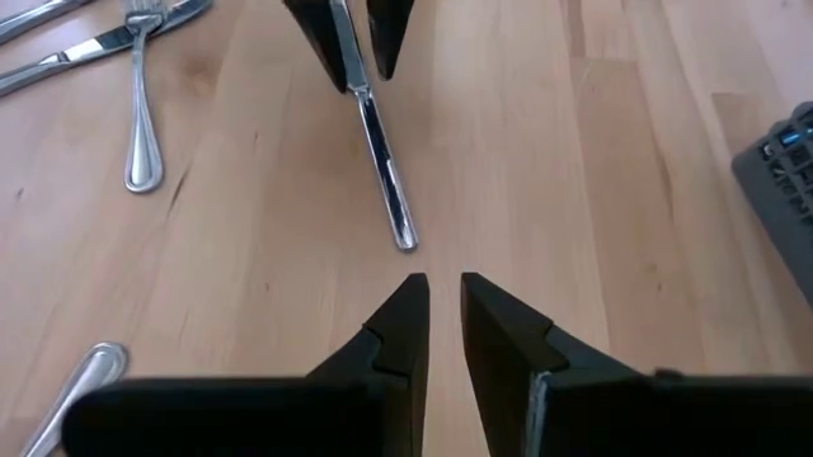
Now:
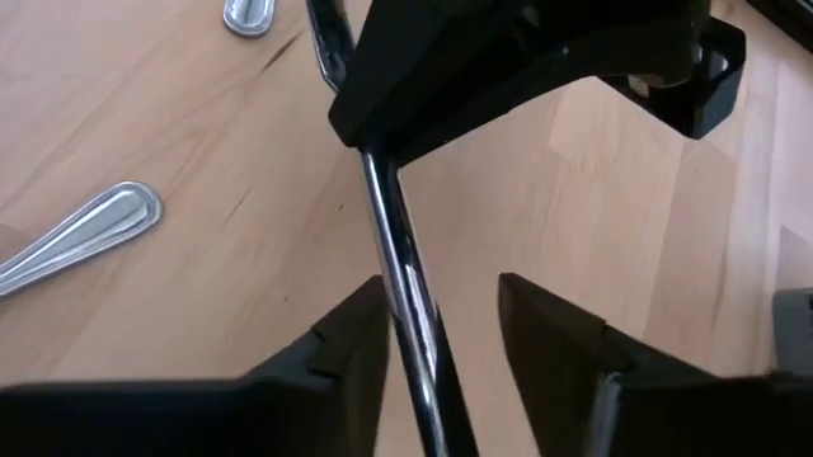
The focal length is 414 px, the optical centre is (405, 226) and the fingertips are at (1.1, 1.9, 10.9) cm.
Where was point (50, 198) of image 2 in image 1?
[46, 383]
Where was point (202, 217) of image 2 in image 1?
[160, 347]
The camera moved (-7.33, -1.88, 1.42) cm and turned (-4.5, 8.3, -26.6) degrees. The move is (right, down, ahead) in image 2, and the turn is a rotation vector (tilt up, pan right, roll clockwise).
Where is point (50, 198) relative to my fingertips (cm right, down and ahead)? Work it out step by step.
In image 1: (46, 383)
Lens distortion: small
Corrected for the turn = (46, 383) rotated by (4.5, -8.3, 26.6) degrees = (-101, 153)
Parallax in x = -101 - 50 = -151 px
Pixels from centre = -101 - 405 = -506 px
Depth = (focal length * move right - pixels from centre * move ahead) / parallax = (414 * (-7.33) - (-506) * 1.42) / (-151) = (-3034.62 - (-718.52)) / (-151) = -2316.1 / (-151) = 15.3 cm
Right of the camera ~ -13.3 cm
Down from the camera ~ -1.0 cm
Offset = (right, down, depth) - fingertips = (-13.3, -1.0, 15.3) - (1.1, 1.9, 10.9) = (-14.4, -2.9, 4.4) cm
Between the fingers? no
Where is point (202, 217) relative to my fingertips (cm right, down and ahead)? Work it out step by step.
In image 1: (160, 347)
Lens distortion: small
Corrected for the turn = (160, 347) rotated by (4.5, -8.3, 26.6) degrees = (50, 177)
Parallax in x = 50 - 202 = -152 px
Pixels from centre = 50 - 405 = -355 px
Depth = (focal length * move right - pixels from centre * move ahead) / parallax = (414 * (-7.33) - (-355) * 1.42) / (-152) = (-3034.62 - (-504.1)) / (-152) = -2530.52 / (-152) = 16.6 cm
Right of the camera = (x - centre x) * depth / focal length = (202 - 405) * 16.6 / 414 = -8.1 cm
Down from the camera = (y - centre y) * depth / focal length = (217 - 226) * 16.6 / 414 = -0.4 cm
Offset = (right, down, depth) - fingertips = (-8.1, -0.4, 16.6) - (1.1, 1.9, 10.9) = (-9.2, -2.3, 5.7) cm
Between the fingers? no
